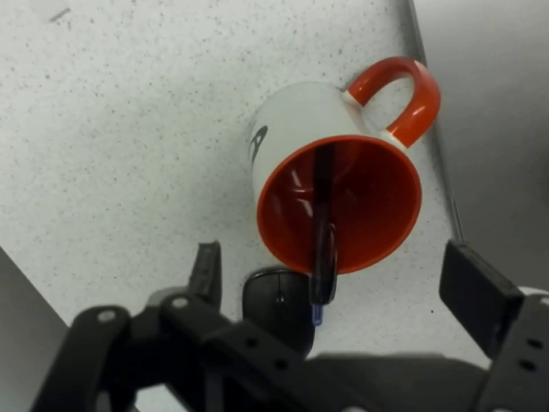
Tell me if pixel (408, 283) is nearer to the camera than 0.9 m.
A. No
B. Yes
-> B
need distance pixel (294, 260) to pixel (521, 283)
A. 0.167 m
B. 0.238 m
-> B
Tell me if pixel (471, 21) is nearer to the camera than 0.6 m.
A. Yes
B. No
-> A
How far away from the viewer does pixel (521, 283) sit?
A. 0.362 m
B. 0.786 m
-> A
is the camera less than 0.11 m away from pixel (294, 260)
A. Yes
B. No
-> B
